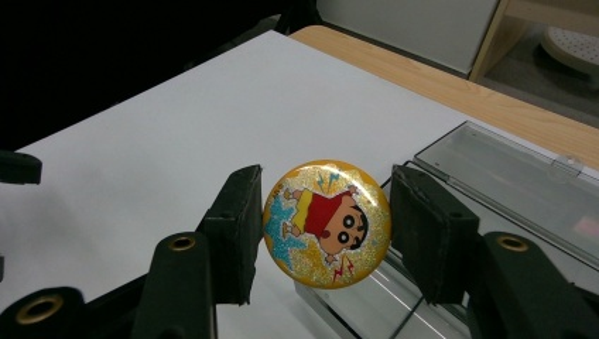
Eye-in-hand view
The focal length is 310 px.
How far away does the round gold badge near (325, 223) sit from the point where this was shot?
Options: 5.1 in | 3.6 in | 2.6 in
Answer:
3.6 in
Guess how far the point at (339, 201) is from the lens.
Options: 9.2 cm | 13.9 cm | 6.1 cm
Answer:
9.2 cm
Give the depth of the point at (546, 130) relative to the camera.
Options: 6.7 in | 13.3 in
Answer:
13.3 in
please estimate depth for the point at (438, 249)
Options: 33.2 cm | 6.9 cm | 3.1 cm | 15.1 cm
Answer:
6.9 cm
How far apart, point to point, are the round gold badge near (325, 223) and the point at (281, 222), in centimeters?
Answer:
1.3 cm.
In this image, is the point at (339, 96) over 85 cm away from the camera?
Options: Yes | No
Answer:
No
